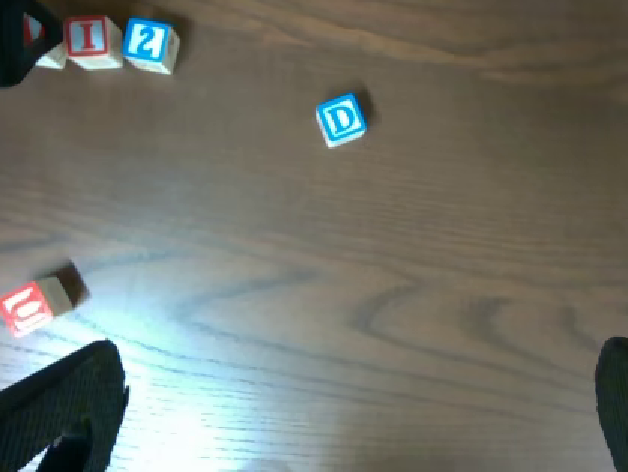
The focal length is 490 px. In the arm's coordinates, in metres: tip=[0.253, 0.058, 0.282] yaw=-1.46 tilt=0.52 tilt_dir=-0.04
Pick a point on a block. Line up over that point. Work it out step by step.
Block: at (152, 42)
Where the gripper would land: (322, 273)
Error right in the image: about -0.126 m
Error up in the image: about 0.168 m
Image right, in the arm's axes = (cos(yaw), sin(yaw)) = (cos(-1.46), sin(-1.46)) = (0.111, -0.994)
Image up, in the arm's axes = (-sin(yaw), cos(yaw)) = (0.994, 0.111)
Move = error right * image right + error up * image up = -0.126 * (0.111, -0.994) + 0.168 * (0.994, 0.111) = (0.153, 0.144) m
New position = tip + move = (0.253, 0.058) + (0.153, 0.144) = (0.406, 0.202) m
Distance to move = sqrt(0.153^2 + 0.144^2) = 0.210 m
Lined up before moving (within 0.02 m)? 0.210 >= 0.02, so no
